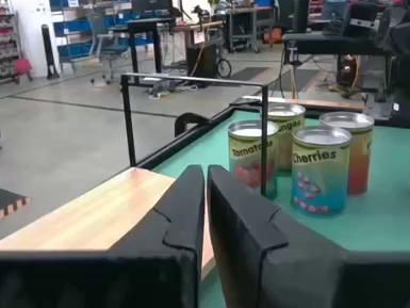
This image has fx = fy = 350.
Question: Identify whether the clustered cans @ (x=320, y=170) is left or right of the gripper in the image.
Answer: Right

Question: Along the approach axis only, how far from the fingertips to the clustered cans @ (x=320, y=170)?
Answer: Approximately 255 mm

